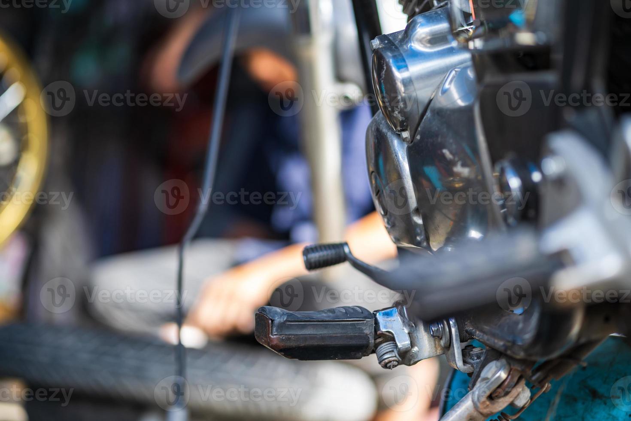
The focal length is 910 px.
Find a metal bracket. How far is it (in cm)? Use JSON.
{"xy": [456, 349], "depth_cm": 75.9}
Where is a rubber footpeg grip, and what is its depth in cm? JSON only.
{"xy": [317, 333], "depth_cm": 74.5}
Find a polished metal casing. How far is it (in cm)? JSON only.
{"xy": [440, 144], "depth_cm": 74.3}
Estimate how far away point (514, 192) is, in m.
0.688
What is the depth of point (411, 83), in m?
0.749
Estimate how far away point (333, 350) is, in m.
0.748
